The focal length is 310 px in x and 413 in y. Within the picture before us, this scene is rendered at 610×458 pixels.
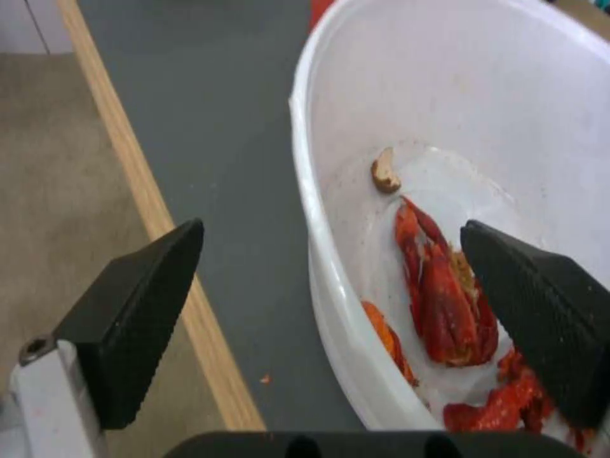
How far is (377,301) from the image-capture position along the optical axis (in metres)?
0.191

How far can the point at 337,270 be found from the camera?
10.2cm

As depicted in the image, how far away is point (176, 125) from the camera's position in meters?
0.229

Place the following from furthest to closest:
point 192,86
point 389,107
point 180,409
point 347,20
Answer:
point 180,409, point 192,86, point 389,107, point 347,20

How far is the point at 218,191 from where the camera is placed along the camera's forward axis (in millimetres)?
213

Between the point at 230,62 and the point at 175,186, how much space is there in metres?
0.107

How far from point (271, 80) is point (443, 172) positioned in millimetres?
153

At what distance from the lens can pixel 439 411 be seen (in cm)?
16.8

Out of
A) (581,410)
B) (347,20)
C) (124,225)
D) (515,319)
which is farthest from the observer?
(124,225)

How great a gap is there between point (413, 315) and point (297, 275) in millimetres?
72

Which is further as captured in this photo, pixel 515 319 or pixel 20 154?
pixel 20 154

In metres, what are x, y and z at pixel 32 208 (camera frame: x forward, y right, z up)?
(1.025, -0.925, 0.050)

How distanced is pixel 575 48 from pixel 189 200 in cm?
25.5

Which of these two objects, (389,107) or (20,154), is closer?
(389,107)

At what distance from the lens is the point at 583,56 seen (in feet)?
0.616

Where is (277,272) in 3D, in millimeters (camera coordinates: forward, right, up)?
(197, -18, -21)

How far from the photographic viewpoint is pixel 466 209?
0.224 m

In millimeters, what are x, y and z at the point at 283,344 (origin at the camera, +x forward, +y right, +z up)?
(179, -13, -50)

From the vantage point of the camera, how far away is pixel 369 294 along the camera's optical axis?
193 mm

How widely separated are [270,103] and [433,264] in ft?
0.523

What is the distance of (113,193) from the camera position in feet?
3.613

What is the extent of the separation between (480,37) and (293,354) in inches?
7.55

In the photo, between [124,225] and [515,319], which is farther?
[124,225]
